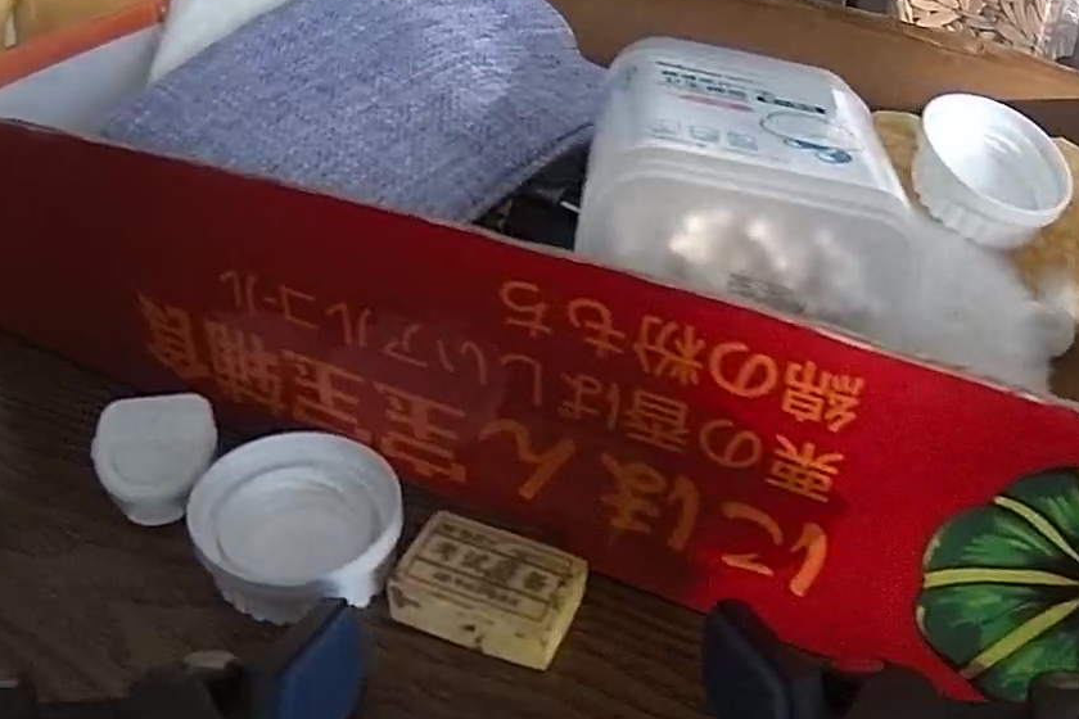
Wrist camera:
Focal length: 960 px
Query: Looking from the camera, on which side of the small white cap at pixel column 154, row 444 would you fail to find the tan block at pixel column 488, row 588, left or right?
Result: Left.
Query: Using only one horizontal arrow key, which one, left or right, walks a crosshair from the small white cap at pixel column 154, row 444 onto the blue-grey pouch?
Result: Right.
